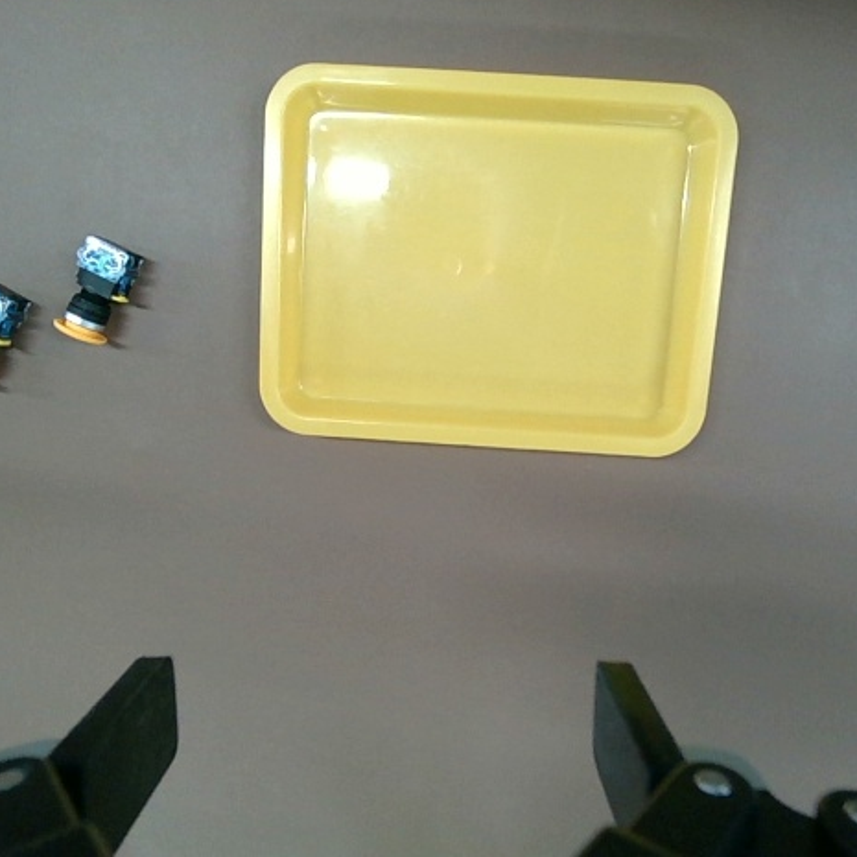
The yellow tray located at [498, 258] less wide than 20 inches?
yep
